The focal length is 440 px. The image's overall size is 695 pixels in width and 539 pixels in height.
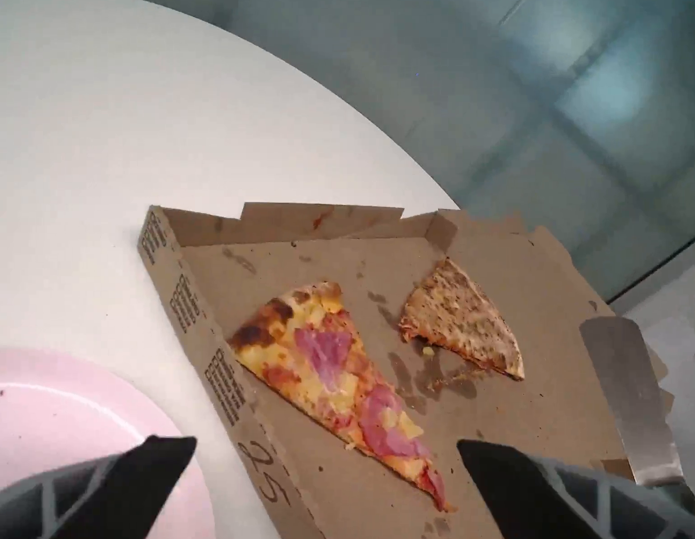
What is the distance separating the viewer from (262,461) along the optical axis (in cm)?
23.3

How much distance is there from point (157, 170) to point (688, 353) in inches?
72.06

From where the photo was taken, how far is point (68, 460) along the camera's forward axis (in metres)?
0.194

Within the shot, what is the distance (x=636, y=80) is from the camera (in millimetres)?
1049

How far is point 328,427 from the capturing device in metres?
0.302

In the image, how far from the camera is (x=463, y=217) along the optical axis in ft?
2.384

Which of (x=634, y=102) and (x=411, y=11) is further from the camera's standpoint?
(x=634, y=102)

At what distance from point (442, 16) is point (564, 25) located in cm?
27.9

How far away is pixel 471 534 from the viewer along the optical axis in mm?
317

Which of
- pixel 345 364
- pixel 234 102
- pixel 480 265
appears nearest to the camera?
pixel 345 364

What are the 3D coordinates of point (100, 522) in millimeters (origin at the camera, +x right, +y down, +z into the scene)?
(-44, 45, 68)

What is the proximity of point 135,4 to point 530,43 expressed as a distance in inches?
30.59

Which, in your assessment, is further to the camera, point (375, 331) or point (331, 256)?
point (331, 256)

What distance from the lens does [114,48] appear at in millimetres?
482

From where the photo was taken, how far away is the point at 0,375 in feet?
0.646

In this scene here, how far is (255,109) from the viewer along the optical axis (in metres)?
0.585

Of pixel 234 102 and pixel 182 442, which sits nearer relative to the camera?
pixel 182 442

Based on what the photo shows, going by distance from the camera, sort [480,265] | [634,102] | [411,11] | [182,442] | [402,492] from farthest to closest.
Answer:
1. [634,102]
2. [411,11]
3. [480,265]
4. [402,492]
5. [182,442]

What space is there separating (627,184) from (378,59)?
909 mm

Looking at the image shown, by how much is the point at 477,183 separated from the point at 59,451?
3.850ft

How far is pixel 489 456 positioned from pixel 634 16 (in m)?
1.199

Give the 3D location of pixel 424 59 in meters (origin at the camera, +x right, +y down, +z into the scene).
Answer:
(0.160, -0.436, 0.928)

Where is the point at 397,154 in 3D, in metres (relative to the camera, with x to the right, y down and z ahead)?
(0.091, -0.207, 0.805)
